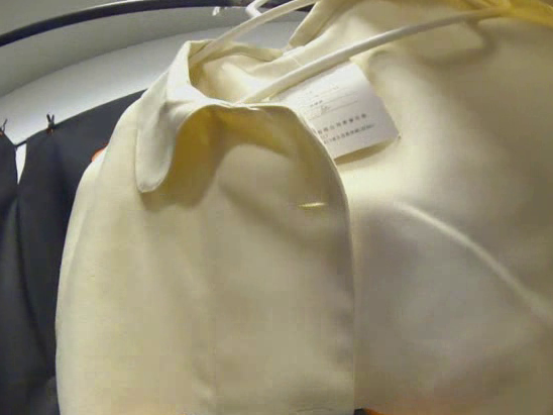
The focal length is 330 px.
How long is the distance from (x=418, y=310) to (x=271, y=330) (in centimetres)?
5.8

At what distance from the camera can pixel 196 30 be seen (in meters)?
1.614

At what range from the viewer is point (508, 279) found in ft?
0.317

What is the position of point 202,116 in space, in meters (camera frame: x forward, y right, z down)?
(0.154, -0.036, -0.053)

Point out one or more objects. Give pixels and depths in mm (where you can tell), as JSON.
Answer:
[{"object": "cream shirt", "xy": [483, 237], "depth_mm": 106}, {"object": "black rail", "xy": [49, 23]}]

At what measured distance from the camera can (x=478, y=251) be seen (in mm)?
105

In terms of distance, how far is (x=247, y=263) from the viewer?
13.0 centimetres

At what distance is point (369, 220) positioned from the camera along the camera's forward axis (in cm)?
12.8

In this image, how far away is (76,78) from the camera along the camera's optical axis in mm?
1354

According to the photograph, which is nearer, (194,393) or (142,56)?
(194,393)

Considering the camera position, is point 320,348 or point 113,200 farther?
point 113,200

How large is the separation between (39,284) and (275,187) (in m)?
0.996

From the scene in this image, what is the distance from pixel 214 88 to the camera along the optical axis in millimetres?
217

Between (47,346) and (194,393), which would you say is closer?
(194,393)

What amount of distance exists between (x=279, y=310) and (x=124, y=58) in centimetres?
184.8

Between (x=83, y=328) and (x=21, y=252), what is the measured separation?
96.8 centimetres

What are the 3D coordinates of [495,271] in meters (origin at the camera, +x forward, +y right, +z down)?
(0.100, 0.083, 0.022)

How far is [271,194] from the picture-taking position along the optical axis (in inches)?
5.41
